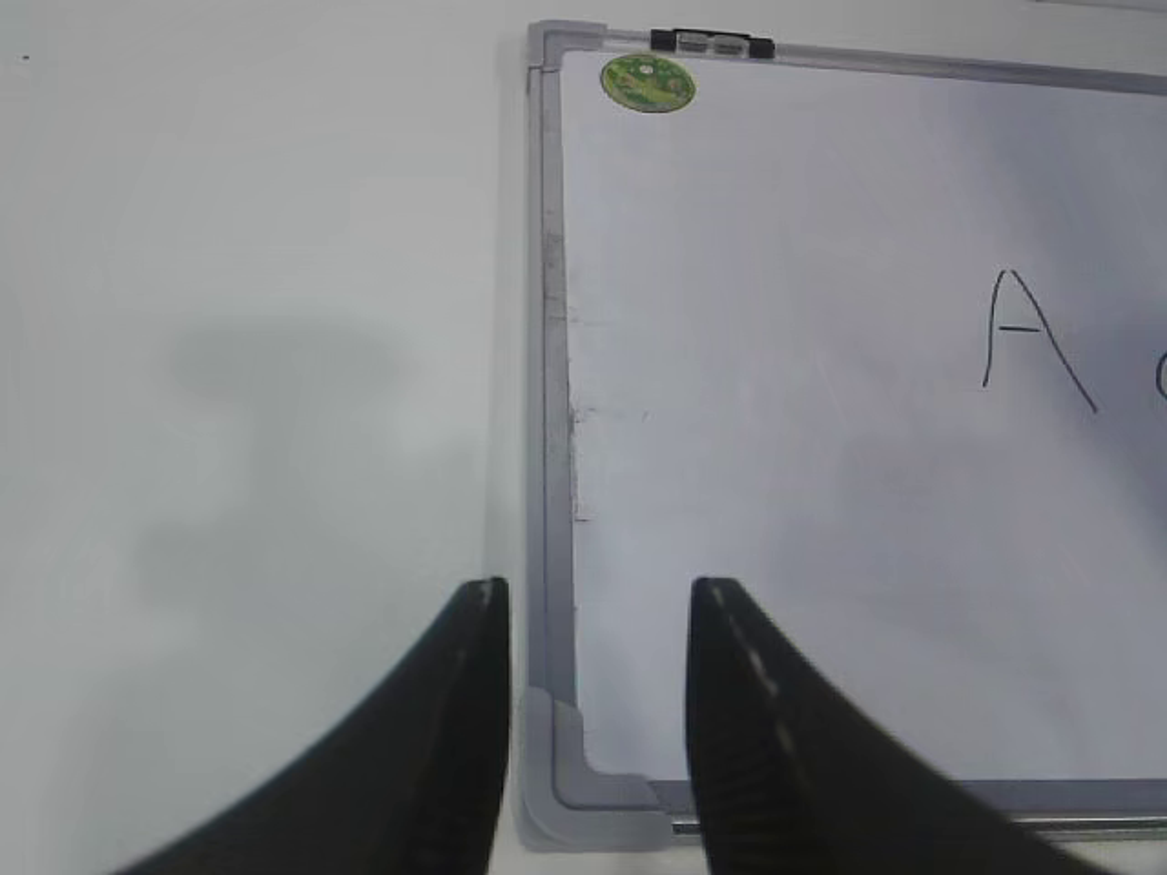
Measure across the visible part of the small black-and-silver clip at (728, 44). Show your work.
Real span ≈ 7.1 cm
Endpoints: (649, 38), (774, 48)
Span in the image = √((774 − 649)² + (48 − 38)²) = 125 px
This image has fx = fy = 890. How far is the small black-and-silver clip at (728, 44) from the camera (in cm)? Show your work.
Depth = focal length × real span ÷ span in the image = 890 × 7.1 ÷ 125 = 50.6 cm
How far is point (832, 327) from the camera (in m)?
0.391
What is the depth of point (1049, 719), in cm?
29.5
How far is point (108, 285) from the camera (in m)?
0.363
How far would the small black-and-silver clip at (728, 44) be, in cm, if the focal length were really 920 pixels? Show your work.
Depth = focal length × real span ÷ span in the image = 920 × 7.1 ÷ 125 = 52.3 cm
